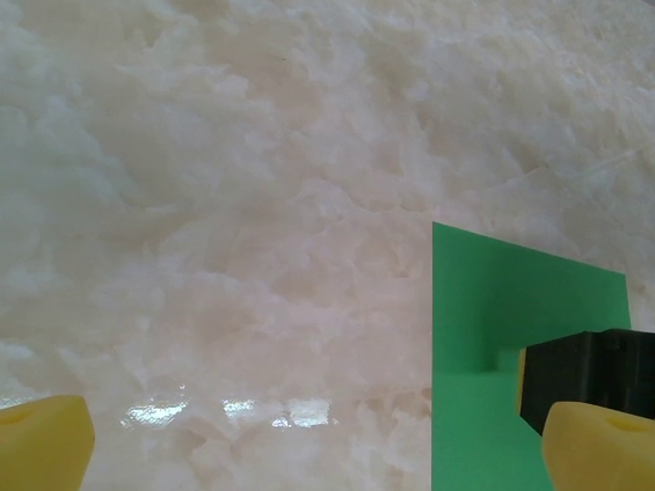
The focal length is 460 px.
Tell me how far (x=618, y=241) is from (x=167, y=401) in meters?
0.37

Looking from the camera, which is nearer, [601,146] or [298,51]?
[298,51]

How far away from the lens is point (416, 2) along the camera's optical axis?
1.149 feet

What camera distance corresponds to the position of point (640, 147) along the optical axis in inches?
17.17

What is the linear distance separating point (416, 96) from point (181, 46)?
15.9 centimetres

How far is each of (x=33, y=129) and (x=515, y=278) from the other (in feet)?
0.97

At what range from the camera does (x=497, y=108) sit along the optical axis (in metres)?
0.36

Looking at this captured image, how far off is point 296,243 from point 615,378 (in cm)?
15.9

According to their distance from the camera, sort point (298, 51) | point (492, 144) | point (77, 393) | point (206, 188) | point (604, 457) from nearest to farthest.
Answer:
point (604, 457), point (77, 393), point (206, 188), point (298, 51), point (492, 144)

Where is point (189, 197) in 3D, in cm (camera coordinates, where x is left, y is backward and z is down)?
(7.0, -22.9, -2.4)

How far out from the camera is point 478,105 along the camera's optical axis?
34.8 cm

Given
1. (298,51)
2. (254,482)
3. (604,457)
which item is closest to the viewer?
(604,457)

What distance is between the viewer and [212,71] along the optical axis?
0.26m

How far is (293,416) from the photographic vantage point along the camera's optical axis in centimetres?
22.2

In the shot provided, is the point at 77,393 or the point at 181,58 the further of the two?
the point at 181,58

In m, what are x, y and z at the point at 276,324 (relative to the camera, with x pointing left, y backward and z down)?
(0.026, -0.231, 0.040)

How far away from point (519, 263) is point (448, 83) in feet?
0.46

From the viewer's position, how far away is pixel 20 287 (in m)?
0.19

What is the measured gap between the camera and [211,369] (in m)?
0.21

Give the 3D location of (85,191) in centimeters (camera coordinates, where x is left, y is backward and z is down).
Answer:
(11.3, -20.8, -2.5)

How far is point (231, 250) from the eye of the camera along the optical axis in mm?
231

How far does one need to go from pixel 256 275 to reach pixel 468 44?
26.2 centimetres

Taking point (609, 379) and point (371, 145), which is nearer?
point (609, 379)
